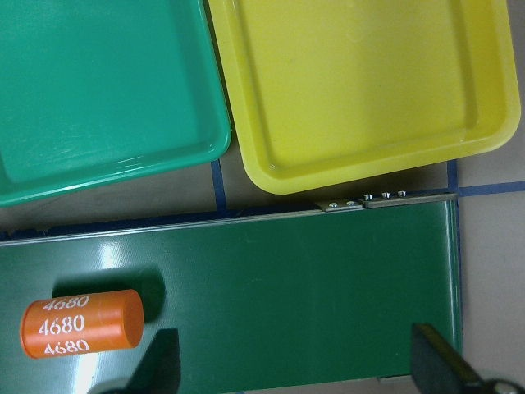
With a reach of 40 cm from the fingertips, would the gripper be unable to touch the shallow yellow plastic tray near (x=347, y=89) without moving the arm? Answer: Nope
I'm trying to figure out which is closer to the gripper's fingertips, the shallow green plastic tray near (x=111, y=98) or the orange cylinder near (x=97, y=322). Which is it? Answer: orange cylinder
